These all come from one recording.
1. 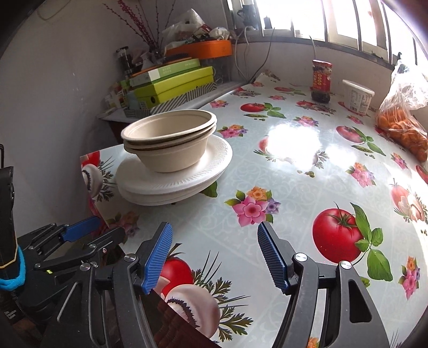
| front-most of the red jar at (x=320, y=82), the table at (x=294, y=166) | The table. |
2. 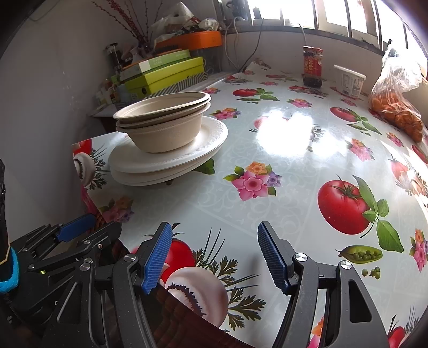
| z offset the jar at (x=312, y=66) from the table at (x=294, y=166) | 16 cm. |
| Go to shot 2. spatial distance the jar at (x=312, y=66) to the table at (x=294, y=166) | 42 cm. |
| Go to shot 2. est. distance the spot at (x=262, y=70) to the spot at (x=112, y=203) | 69 cm. |
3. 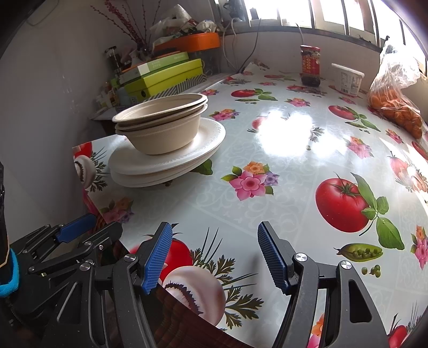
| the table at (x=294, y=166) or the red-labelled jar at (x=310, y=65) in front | The table. |
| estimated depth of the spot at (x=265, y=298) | 9 cm. |
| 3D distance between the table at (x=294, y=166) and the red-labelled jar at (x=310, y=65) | 42 cm. |
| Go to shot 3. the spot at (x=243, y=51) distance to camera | 55 cm. |
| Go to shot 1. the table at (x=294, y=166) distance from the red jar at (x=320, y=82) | 37 cm. |
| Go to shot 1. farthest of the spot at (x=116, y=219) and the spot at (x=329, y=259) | The spot at (x=116, y=219). |
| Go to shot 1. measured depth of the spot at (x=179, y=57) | 49 cm. |
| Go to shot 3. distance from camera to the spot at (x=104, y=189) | 21 cm. |
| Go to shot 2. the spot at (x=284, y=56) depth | 49 cm. |
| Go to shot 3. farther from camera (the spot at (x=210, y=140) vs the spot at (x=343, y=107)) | The spot at (x=343, y=107). |
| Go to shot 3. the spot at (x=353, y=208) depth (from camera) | 12 cm. |
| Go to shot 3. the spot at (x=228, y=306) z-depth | 9 cm. |
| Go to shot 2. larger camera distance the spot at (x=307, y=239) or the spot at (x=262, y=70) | The spot at (x=262, y=70). |
